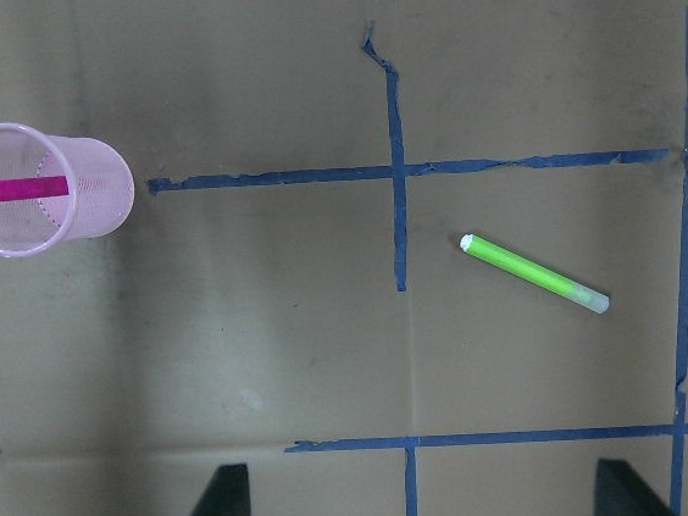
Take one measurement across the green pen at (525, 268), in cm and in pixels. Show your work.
Real size ≈ 13.5 cm
Endpoints: (461, 239), (607, 306)
Size in the image = √((607 - 461)² + (306 - 239)²) = 161 px
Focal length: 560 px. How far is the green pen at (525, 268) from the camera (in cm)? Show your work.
Distance from the camera = focal length × real size / size in the image = 560 × 13.5 / 161 = 47.0 cm
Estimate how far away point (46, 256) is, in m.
0.482
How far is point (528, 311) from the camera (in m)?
0.483
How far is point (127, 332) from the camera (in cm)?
49.2
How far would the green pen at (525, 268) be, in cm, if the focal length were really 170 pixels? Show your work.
Distance from the camera = focal length × real size / size in the image = 170 × 13.5 / 161 = 14.3 cm
